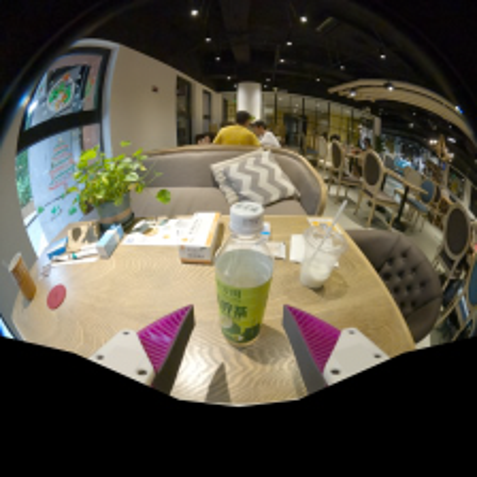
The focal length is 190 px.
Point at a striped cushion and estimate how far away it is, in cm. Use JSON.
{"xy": [256, 179], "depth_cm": 118.8}
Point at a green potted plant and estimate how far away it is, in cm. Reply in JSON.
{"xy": [105, 184], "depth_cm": 40.7}
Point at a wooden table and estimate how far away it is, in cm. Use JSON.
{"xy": [128, 299], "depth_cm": 31.7}
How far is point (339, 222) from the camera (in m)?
2.12
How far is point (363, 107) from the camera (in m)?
4.04
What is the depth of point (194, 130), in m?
4.10
